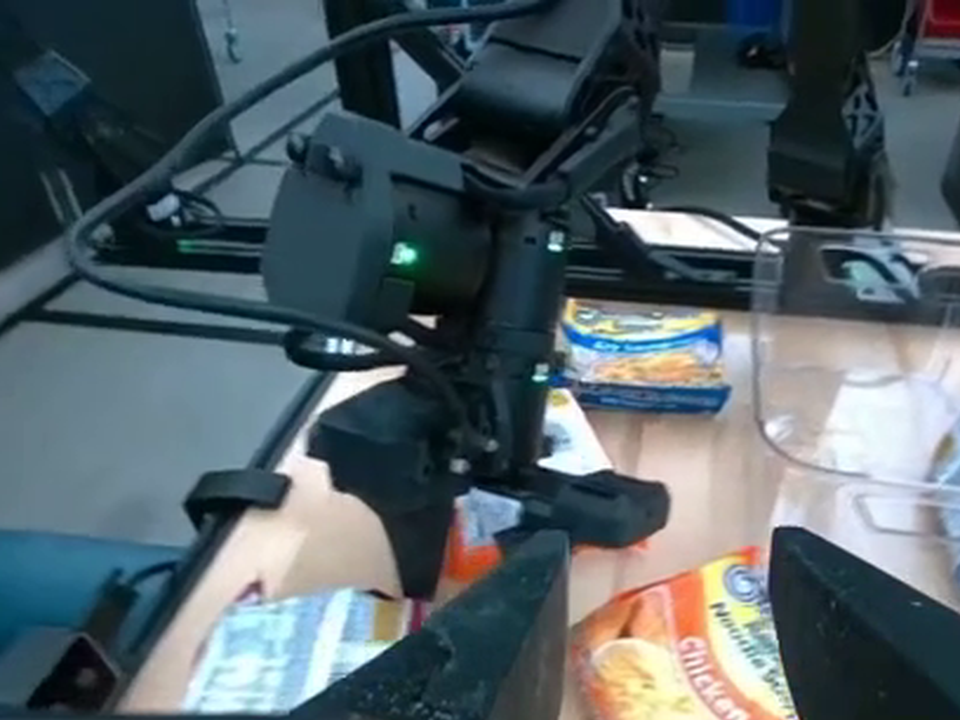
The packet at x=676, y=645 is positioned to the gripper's right.
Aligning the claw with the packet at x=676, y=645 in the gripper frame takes 3 cm right and 16 cm down.
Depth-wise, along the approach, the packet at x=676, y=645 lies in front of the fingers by 19 cm.
